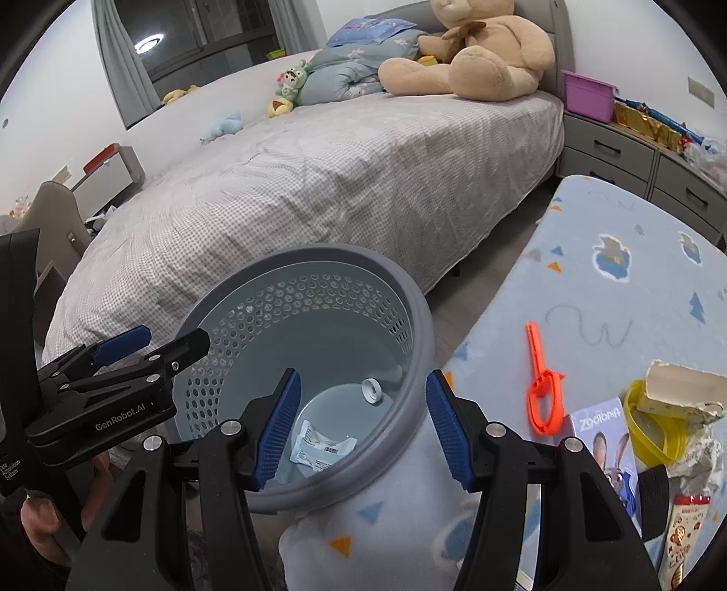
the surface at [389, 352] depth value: 335 mm
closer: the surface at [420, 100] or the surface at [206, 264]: The surface at [206, 264]
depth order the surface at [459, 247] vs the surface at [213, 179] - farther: The surface at [459, 247]
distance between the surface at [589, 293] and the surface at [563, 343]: 73 mm
